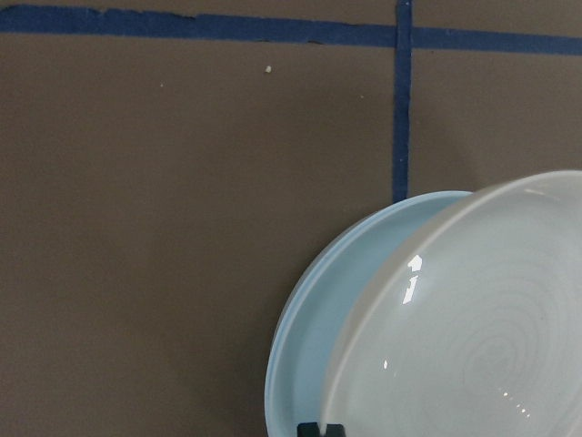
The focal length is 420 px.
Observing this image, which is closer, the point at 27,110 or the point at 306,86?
the point at 27,110

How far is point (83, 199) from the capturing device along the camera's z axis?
177mm

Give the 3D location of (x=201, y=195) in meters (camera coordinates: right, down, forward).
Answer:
(-0.039, -0.020, 0.193)

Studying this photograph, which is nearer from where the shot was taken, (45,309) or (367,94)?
(45,309)

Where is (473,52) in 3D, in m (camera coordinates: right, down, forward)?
(0.105, -0.103, 0.226)

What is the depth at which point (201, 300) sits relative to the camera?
0.669 feet

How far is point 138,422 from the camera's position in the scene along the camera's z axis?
0.206 m

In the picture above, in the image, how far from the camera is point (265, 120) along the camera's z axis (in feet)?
0.644

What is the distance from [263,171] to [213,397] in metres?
0.119

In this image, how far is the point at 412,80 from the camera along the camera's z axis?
217 mm

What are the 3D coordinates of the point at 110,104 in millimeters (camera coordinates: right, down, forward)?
(-73, -56, 173)

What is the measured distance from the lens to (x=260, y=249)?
20.9cm

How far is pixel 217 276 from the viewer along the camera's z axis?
0.204m

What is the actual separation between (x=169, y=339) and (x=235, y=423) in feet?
0.207

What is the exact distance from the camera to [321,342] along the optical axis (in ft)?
0.663

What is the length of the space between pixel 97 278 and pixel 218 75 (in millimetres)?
106

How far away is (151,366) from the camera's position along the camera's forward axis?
0.663 feet

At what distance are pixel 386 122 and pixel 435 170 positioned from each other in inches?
1.65

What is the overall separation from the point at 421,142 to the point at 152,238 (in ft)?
0.490

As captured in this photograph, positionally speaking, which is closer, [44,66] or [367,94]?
[44,66]

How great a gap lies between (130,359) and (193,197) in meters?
0.084
